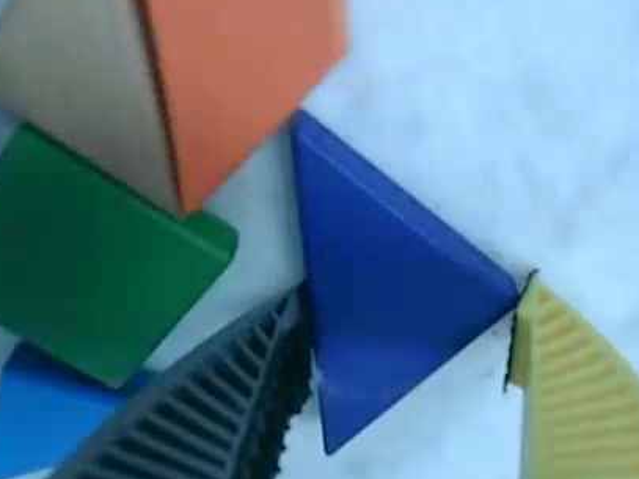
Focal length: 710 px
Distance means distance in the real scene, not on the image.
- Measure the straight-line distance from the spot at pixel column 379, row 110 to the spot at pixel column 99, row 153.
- 4.1 centimetres
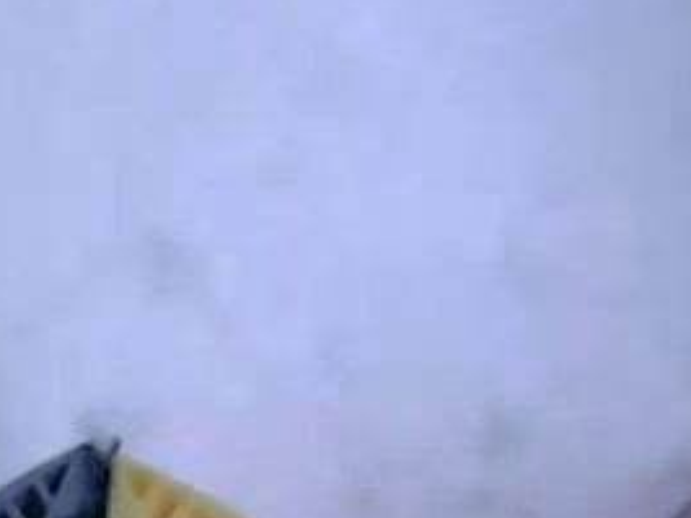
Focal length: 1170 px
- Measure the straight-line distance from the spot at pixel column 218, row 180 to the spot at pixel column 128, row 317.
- 2.2 centimetres
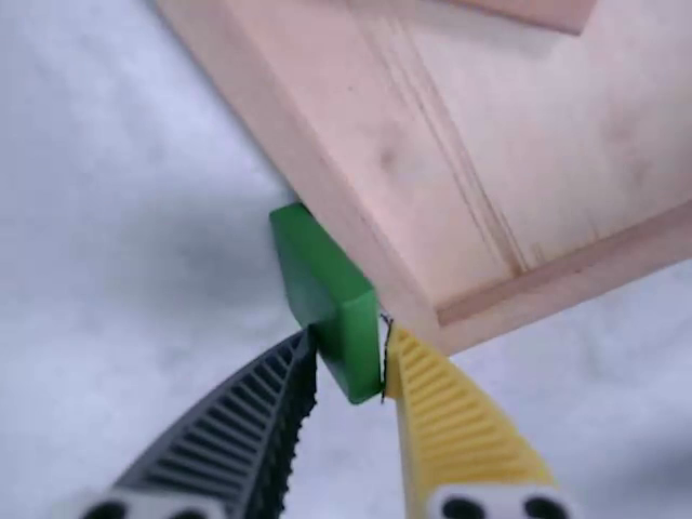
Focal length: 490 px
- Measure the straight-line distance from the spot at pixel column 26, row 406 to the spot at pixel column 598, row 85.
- 19.4 centimetres
